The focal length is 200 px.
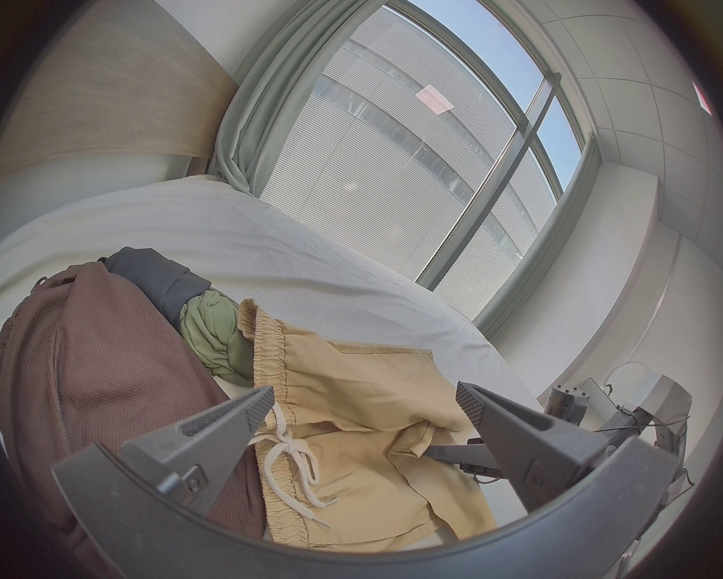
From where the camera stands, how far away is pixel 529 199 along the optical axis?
1.28 meters

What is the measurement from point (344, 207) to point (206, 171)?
0.80 metres

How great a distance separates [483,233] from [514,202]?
420 millimetres

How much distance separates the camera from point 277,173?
965mm

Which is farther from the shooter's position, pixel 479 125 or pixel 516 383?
pixel 479 125

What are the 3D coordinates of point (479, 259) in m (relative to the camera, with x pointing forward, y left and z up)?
(1.452, -0.973, 0.250)

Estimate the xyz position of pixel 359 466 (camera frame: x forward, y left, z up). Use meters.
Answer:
(0.175, 0.002, -0.201)

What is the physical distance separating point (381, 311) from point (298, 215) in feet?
2.80

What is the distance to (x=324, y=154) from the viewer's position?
0.97 m

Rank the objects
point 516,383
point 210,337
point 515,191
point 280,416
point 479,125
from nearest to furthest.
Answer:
point 280,416
point 210,337
point 516,383
point 479,125
point 515,191

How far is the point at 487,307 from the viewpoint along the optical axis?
64.51 inches

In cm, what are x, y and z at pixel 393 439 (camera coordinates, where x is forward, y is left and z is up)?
(23.0, -4.5, -20.9)

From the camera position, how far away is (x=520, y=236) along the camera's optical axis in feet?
4.71

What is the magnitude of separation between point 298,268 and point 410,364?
36.8cm

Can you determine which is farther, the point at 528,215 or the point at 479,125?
the point at 528,215

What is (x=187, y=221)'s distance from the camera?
1.179ft

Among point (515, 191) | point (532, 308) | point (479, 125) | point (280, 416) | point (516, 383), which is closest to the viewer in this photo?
point (280, 416)

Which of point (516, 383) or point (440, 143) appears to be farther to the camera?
point (440, 143)

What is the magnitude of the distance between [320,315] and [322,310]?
2.4 cm

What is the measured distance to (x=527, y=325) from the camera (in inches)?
61.80

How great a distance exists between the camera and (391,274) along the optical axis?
114.0 cm

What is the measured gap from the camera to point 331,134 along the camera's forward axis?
0.92m

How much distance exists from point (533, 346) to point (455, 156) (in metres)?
1.82
